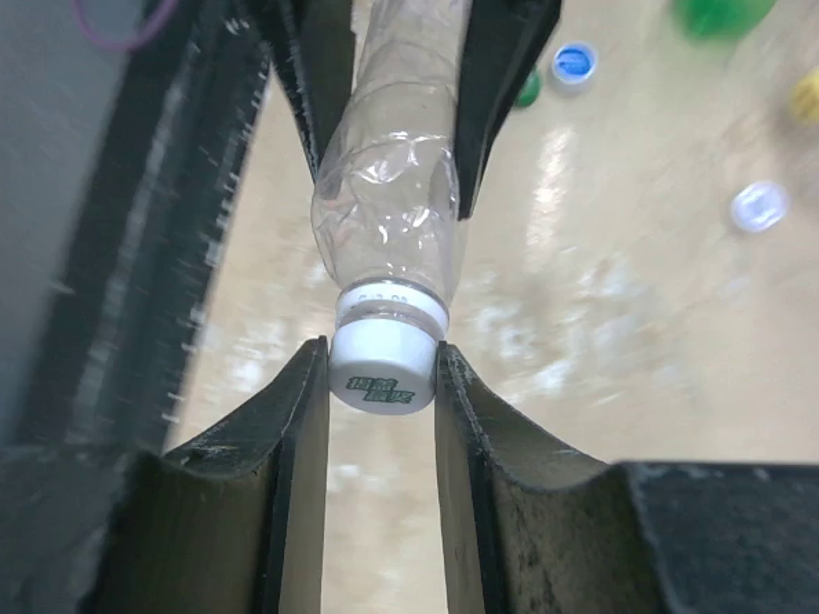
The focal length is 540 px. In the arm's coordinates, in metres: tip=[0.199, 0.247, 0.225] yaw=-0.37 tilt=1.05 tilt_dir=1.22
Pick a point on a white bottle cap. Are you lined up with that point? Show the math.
White bottle cap: pixel (759, 206)
Going straight down, the gripper lands at: (383, 356)
Offset right in the picture: about 0.235 m
Offset up in the picture: about 0.106 m
Picture right, in the arm's axes = (cos(yaw), sin(yaw)) = (cos(-0.37), sin(-0.37)) = (0.932, -0.362)
Picture up, in the arm's axes = (-sin(yaw), cos(yaw)) = (0.362, 0.932)
Move = offset right * picture right + offset up * picture up = 0.235 * (0.932, -0.362) + 0.106 * (0.362, 0.932) = (0.257, 0.014) m
Target = tip + move = (0.199, 0.247) + (0.257, 0.014) = (0.456, 0.261) m
Length of the move = sqrt(0.257^2 + 0.014^2) = 0.257 m
Lined up (within 0.02 m)? 0.257 >= 0.02, so no
